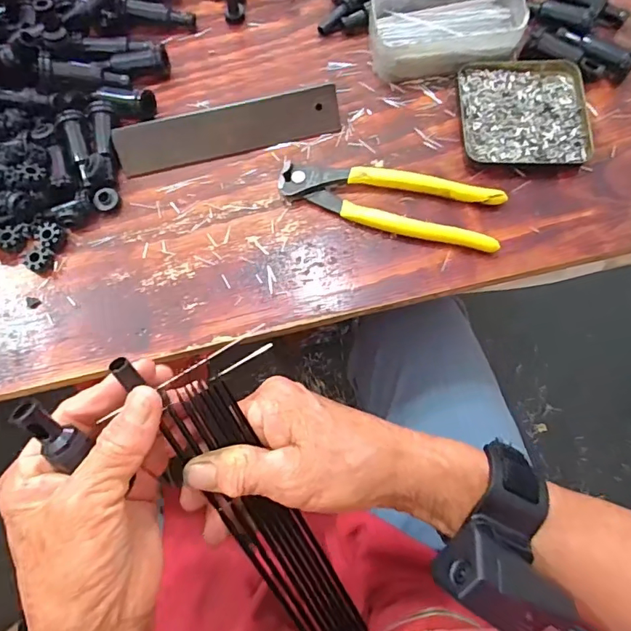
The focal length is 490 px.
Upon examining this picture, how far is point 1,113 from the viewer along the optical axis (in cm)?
37.8

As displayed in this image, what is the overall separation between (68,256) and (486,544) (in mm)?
336

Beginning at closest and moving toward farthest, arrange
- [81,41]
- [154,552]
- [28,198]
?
[154,552] → [28,198] → [81,41]

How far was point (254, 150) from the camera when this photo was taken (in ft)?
1.298

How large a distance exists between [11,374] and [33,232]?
10.6cm

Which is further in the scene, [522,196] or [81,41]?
[81,41]

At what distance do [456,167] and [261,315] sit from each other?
19.0 centimetres

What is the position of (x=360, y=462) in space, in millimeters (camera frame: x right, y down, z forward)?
(22, 73, 243)

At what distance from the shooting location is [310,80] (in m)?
0.412

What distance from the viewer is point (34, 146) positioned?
14.59 inches

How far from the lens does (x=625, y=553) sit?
9.83 inches

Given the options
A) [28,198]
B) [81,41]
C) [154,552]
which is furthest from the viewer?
[81,41]

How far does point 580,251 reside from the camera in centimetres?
35.6

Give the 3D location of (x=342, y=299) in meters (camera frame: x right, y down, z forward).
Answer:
(0.019, -0.012, 0.357)

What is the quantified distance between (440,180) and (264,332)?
0.569 ft

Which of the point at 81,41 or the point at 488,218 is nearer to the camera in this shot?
the point at 488,218

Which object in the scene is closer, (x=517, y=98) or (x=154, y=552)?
(x=154, y=552)

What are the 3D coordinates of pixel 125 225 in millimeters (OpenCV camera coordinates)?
(-146, -69, 374)

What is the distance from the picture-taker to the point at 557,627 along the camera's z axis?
23.3 cm

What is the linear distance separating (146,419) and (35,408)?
48 mm

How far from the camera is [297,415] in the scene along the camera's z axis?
0.254 meters

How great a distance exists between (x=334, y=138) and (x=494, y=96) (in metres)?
0.131

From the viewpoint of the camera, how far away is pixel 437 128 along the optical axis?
1.282 ft
